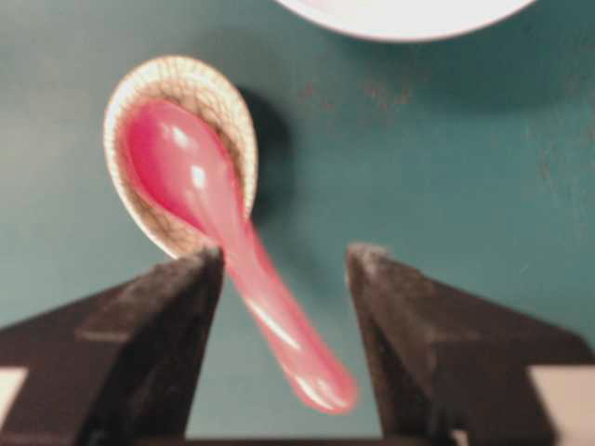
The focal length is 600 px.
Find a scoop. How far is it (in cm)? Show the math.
Position in the image: (178, 166)
Endpoints: (133, 107), (356, 392)
Size in the image = sqrt((356 - 133)**2 + (392 - 107)**2) = 362 px
Actual size ~ 15.0 cm
Distance from the camera = focal length * actual size / size in the image = 600 * 15.0 / 362 = 24.9 cm
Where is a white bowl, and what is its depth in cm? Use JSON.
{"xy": [389, 20], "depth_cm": 21.4}
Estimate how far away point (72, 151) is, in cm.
25.7
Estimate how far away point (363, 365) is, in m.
0.260
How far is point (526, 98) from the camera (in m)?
0.251
